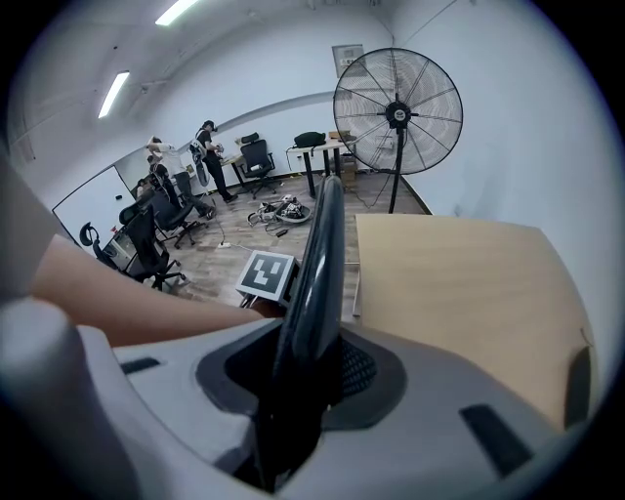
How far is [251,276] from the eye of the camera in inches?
7.34

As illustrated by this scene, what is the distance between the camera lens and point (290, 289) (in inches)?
7.30

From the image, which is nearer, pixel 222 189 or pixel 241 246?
pixel 241 246

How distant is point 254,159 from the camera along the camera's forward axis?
258.4 centimetres

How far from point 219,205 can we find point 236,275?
2185mm

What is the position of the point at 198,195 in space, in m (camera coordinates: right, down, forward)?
(-3.118, -1.600, 3.689)

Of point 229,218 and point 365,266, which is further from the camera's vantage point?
point 229,218

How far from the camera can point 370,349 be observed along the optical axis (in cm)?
6.7

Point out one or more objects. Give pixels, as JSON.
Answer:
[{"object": "tall standing fan", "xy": [398, 115]}]

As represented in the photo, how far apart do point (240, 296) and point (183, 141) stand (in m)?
4.028

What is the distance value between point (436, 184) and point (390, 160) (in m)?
0.905

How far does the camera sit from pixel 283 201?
6.642 feet

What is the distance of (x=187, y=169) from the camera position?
3094 millimetres

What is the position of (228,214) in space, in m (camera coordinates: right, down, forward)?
(-1.352, -0.630, 2.423)

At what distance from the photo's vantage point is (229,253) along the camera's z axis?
1.667 metres

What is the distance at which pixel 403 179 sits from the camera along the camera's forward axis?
204.5cm

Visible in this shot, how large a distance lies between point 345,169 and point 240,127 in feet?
7.459

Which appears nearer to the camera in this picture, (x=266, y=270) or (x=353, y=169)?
(x=266, y=270)
